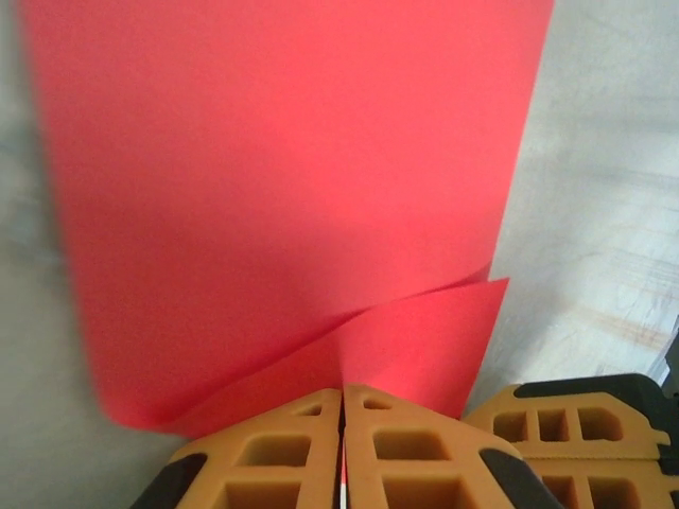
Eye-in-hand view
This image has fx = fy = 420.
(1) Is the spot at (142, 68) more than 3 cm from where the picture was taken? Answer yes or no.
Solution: yes
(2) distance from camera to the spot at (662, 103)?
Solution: 20.1 cm
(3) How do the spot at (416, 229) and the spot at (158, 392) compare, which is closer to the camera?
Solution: the spot at (158, 392)
